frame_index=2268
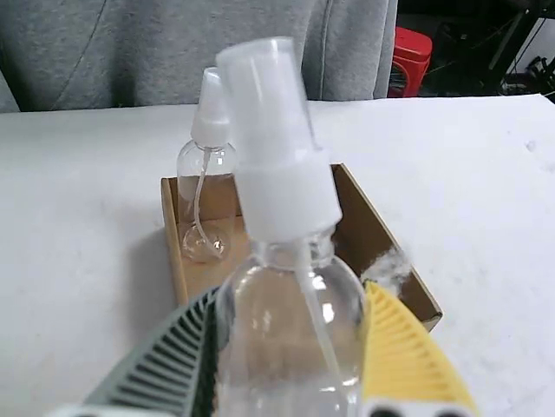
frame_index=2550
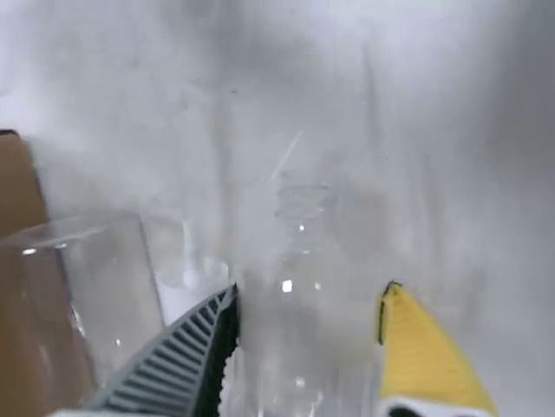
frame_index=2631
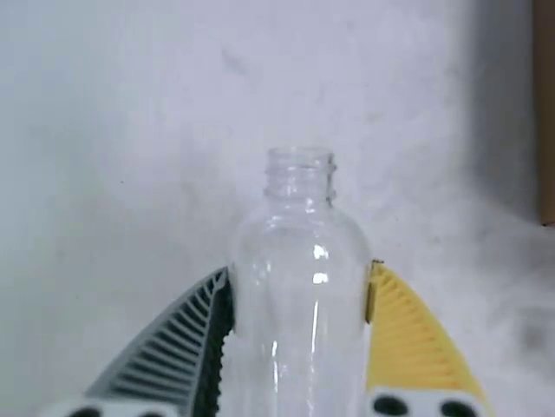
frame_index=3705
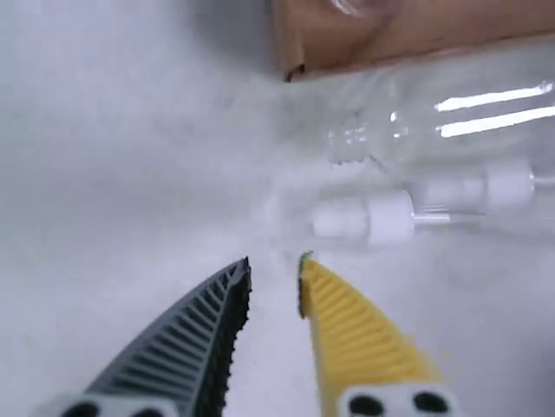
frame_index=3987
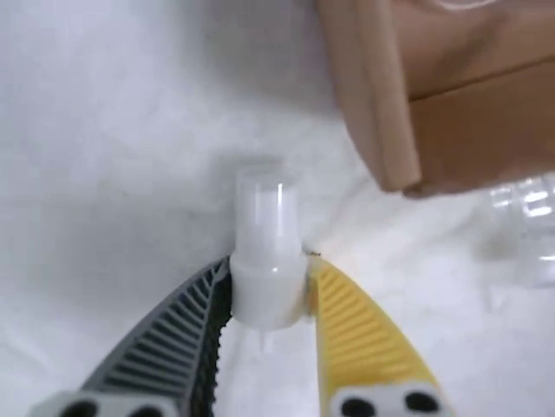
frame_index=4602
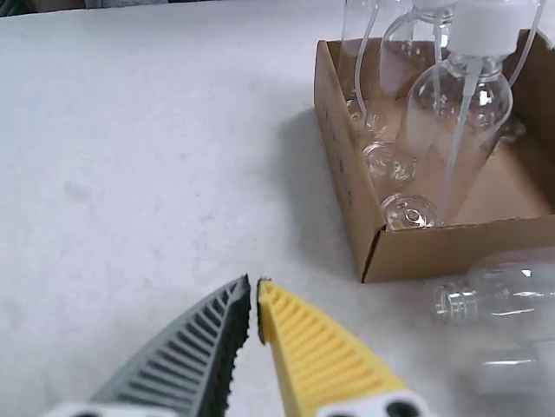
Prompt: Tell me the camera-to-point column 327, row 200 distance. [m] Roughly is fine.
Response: About 0.24m

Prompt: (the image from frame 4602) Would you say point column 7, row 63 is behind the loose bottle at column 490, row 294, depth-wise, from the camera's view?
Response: Yes

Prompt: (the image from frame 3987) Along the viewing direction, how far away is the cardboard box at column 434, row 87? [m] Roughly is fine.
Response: About 0.10m

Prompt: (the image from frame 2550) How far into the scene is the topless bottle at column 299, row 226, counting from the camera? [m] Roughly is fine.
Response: About 0.13m

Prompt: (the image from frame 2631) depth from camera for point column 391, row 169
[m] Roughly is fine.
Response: About 0.21m

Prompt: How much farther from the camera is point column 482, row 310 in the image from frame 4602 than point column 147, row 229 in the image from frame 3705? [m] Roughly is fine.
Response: 0.03m

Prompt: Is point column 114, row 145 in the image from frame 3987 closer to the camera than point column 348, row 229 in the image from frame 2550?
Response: Yes

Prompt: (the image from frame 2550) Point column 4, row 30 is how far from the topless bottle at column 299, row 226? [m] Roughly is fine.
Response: About 0.12m

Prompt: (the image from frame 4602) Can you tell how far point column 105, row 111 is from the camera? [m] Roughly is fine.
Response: About 0.29m

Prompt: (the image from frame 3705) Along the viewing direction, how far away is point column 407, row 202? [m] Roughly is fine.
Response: About 0.17m

